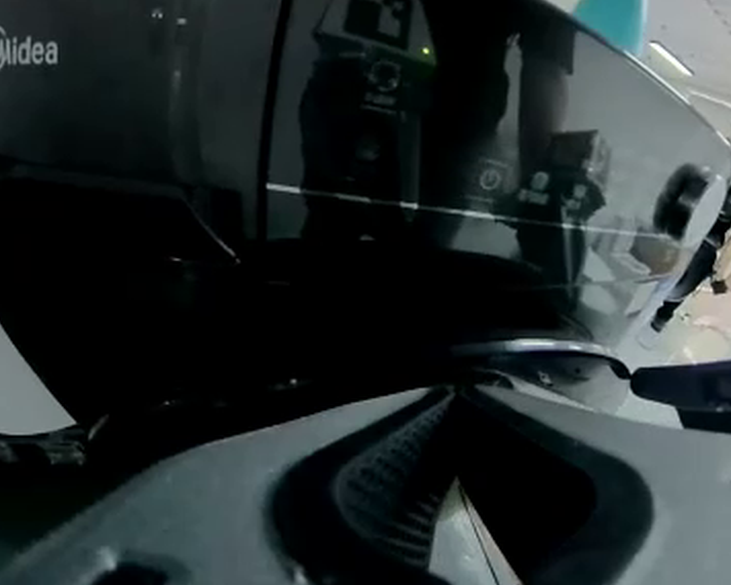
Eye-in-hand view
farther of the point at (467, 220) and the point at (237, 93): point at (467, 220)
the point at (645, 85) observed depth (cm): 9
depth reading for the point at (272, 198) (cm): 11
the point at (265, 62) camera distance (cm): 8
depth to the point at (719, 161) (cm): 13
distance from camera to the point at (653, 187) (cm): 13
